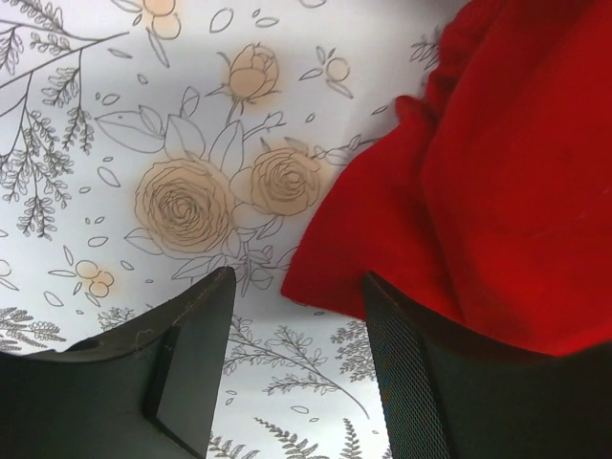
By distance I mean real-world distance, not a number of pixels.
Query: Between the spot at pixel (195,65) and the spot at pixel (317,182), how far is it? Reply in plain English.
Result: About 2.3 inches, straight-line.
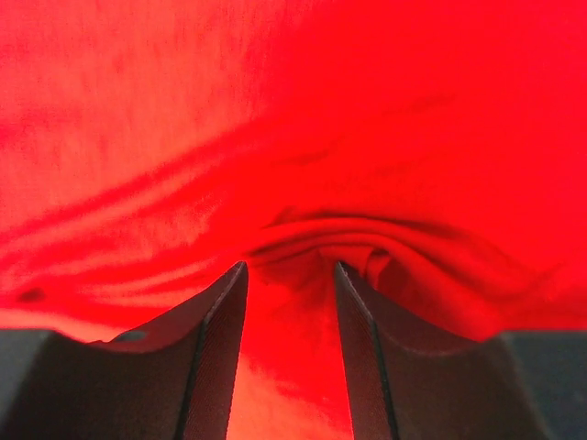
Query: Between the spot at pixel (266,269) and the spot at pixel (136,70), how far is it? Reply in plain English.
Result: About 3.9 inches, straight-line.
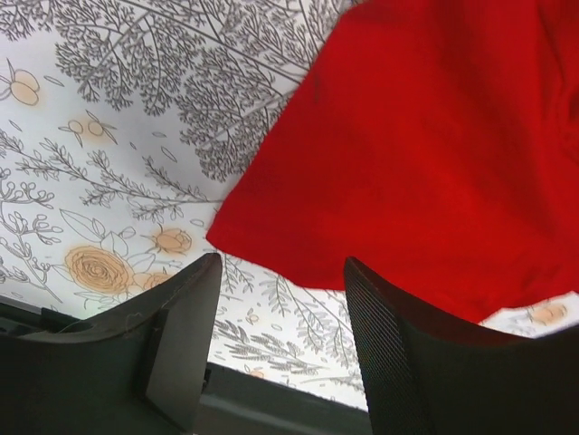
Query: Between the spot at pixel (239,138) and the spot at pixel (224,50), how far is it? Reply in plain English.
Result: About 1.4 inches, straight-line.
